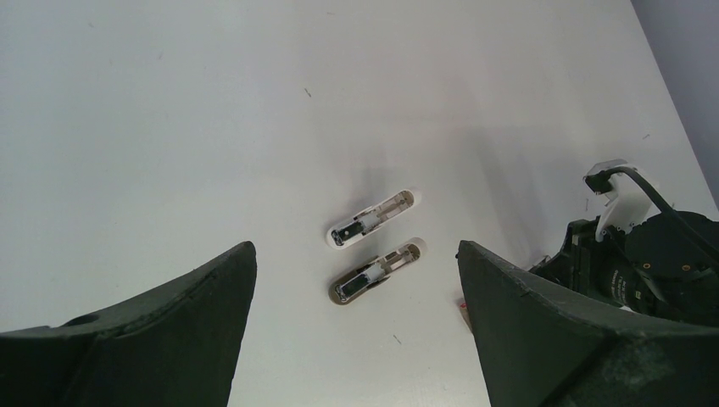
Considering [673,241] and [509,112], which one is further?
[509,112]

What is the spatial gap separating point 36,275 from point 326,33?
1.321 ft

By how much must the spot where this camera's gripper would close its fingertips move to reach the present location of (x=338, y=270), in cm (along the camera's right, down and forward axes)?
(-2.4, 5.2, 24.7)

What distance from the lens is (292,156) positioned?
1.360 feet

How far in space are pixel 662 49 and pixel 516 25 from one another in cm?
37.8

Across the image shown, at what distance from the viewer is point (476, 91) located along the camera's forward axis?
52.9 cm

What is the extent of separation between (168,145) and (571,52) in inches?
25.34

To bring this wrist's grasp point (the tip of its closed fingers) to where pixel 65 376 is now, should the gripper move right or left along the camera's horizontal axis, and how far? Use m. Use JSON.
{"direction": "left", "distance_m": 0.042}

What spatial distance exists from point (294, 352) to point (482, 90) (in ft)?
1.423

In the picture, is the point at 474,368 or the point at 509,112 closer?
the point at 474,368

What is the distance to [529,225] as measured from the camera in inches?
19.50

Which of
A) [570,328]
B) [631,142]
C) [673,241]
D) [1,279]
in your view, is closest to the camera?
[570,328]

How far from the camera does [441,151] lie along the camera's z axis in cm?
48.2

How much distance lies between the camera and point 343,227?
0.401 meters

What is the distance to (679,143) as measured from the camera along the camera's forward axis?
25.71 inches

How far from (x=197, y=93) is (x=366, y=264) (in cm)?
26.4

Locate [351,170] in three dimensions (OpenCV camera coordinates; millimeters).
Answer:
(-13, -43, 434)

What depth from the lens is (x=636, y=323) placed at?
0.066 meters

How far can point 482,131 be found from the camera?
1.683 ft

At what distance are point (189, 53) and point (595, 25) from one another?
27.42 inches

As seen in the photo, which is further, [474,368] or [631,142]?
[631,142]

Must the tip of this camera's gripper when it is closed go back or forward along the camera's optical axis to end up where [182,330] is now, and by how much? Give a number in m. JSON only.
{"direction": "back", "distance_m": 0.062}

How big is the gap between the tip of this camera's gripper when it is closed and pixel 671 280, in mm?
244

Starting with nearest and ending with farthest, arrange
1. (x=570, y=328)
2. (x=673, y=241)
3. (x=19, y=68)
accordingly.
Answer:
(x=570, y=328) → (x=673, y=241) → (x=19, y=68)

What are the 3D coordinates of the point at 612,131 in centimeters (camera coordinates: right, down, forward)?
(41.6, -12.6, 60.3)

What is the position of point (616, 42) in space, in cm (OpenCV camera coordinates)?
(47.4, -30.6, 67.5)

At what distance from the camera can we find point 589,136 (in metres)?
0.581
